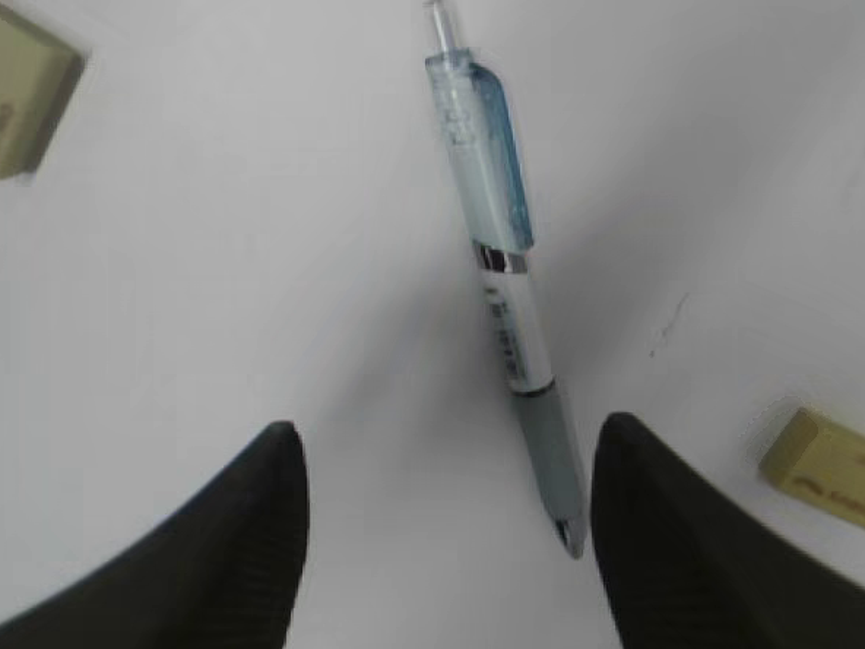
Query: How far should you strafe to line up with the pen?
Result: right by 6 millimeters
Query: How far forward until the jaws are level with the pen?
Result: ~63 millimeters
